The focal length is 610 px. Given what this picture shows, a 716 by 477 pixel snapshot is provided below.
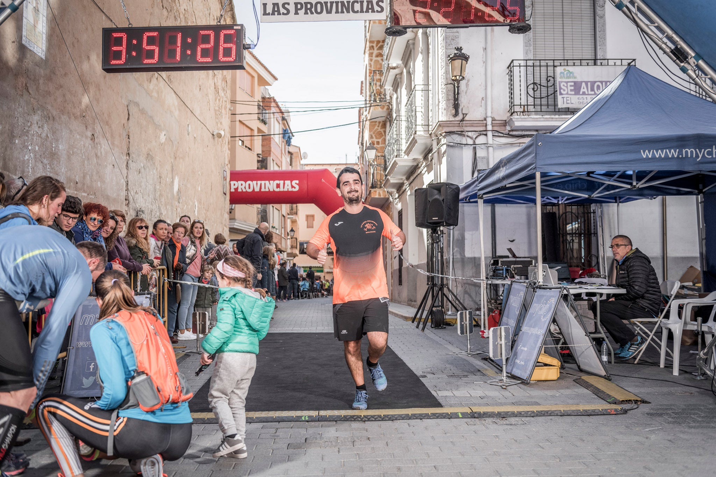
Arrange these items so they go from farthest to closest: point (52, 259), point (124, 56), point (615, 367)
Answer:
1. point (124, 56)
2. point (615, 367)
3. point (52, 259)

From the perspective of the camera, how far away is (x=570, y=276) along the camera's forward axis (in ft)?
42.2

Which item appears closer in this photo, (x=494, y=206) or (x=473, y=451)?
(x=473, y=451)

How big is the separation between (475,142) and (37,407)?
12.1 m

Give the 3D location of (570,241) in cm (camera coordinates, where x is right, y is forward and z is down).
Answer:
(486, 1402, 6)

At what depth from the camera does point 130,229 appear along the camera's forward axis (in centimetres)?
842

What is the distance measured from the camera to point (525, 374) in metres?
6.19

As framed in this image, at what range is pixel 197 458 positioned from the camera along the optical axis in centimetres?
392

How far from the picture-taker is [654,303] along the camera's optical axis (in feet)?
25.2

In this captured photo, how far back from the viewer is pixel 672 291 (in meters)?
7.60

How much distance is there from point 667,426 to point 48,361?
14.0 feet

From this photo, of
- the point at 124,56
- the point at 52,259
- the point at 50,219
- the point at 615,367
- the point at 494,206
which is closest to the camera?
the point at 52,259

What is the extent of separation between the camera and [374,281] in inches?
207

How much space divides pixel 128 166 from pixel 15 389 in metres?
8.91

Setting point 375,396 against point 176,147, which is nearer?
point 375,396

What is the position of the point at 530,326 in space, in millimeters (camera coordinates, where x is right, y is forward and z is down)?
(1836, 6512, 939)

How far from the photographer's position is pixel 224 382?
394cm

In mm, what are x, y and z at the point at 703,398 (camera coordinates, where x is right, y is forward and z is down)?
(3114, 5520, 1438)

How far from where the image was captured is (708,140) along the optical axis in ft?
21.6

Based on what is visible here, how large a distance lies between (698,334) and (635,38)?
371 inches

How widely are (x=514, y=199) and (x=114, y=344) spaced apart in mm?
9060

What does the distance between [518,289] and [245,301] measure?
426 cm

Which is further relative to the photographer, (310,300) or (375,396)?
(310,300)
